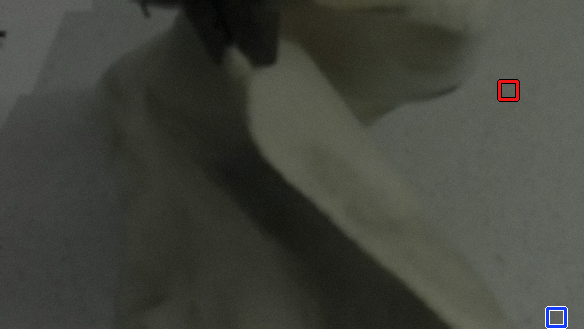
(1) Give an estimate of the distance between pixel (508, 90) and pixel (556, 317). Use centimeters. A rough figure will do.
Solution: 15 cm
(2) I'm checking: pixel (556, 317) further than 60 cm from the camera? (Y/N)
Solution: N
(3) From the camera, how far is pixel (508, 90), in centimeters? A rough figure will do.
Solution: 44 cm
